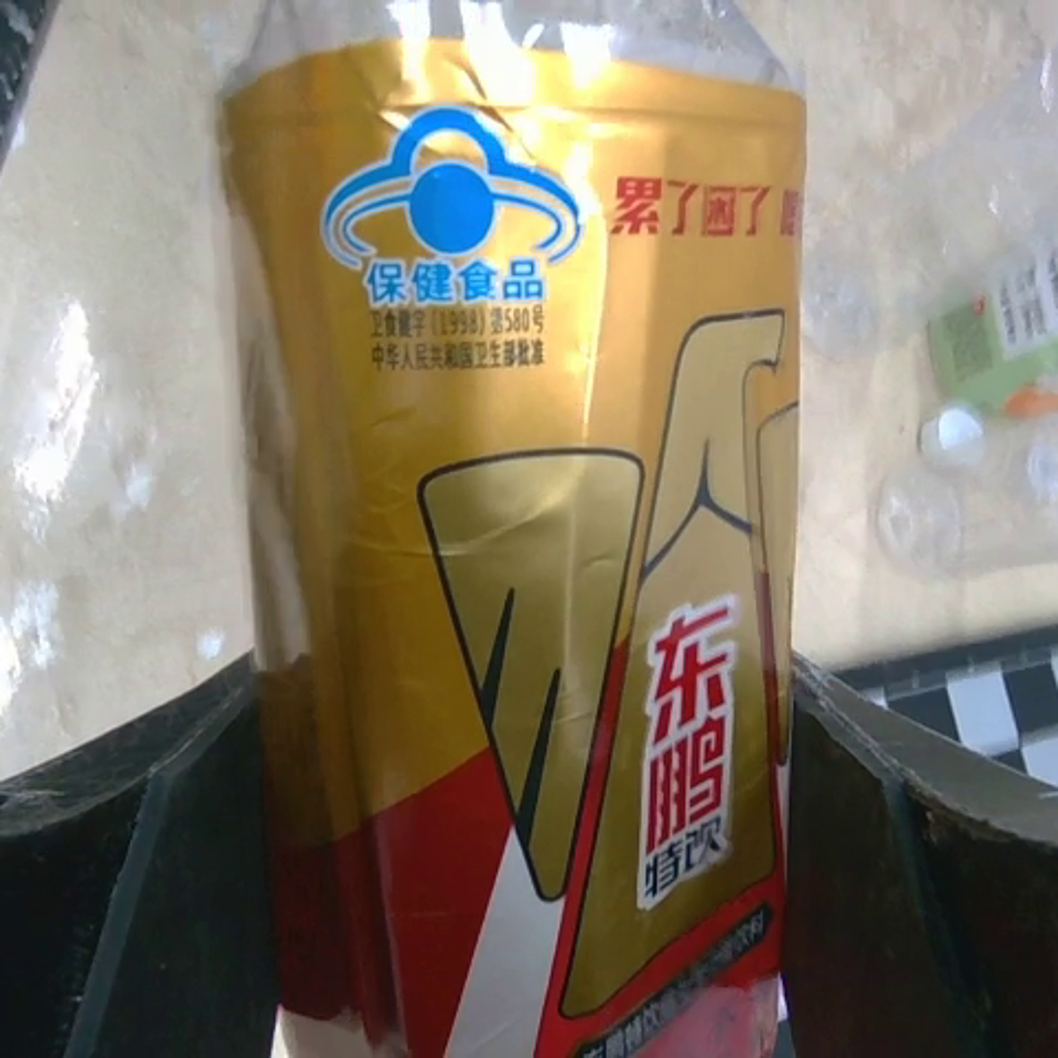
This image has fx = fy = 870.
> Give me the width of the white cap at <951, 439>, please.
3.2cm
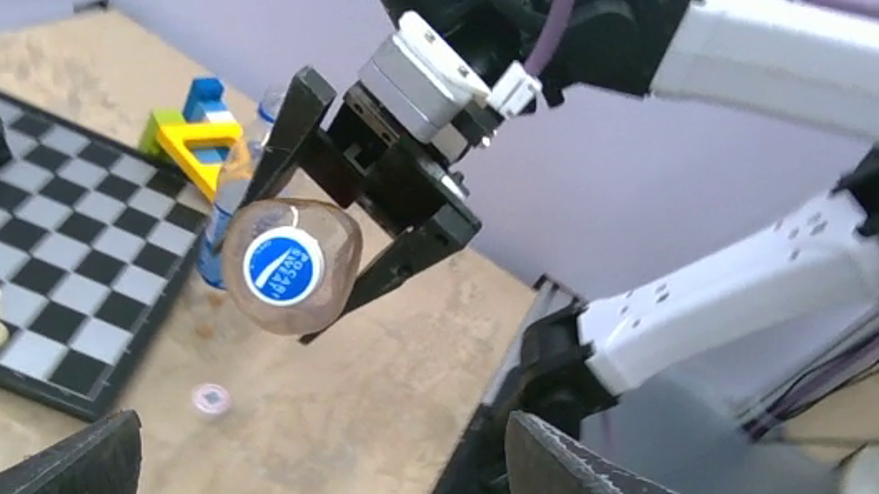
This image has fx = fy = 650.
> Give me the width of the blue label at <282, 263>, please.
2.6cm
